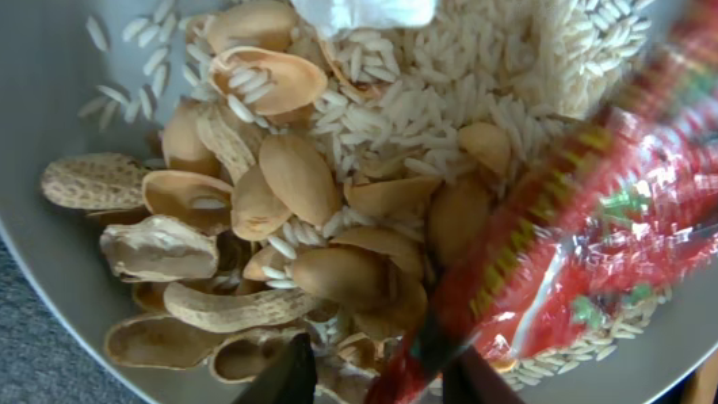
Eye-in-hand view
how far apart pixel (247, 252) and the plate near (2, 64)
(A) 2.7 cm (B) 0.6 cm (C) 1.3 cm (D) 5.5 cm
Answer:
D
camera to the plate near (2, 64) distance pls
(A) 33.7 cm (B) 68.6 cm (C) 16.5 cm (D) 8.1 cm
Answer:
D
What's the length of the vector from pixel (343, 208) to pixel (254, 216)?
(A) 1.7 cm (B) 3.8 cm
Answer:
A
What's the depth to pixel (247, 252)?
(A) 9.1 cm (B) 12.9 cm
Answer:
A
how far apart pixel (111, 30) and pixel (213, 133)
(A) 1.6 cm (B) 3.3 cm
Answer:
B
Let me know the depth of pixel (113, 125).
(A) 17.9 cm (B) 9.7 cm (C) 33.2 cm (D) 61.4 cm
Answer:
B
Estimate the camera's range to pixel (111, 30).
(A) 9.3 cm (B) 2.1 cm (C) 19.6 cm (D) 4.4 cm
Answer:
A
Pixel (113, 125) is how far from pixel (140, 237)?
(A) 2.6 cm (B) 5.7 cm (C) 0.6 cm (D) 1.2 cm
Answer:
A
